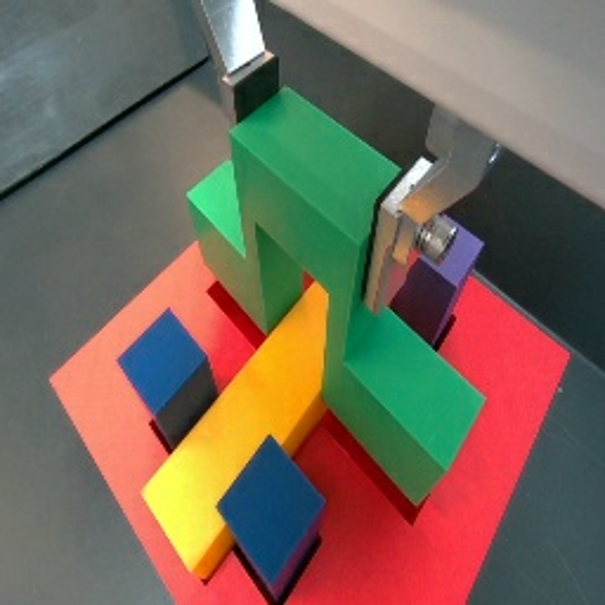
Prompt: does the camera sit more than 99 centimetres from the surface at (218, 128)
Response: no

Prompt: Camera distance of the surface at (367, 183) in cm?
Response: 12.5 centimetres

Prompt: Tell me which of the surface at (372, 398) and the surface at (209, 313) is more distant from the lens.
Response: the surface at (209, 313)

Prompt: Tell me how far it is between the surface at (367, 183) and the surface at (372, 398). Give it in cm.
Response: 6.8 centimetres

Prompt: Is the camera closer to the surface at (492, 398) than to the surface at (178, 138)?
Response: yes

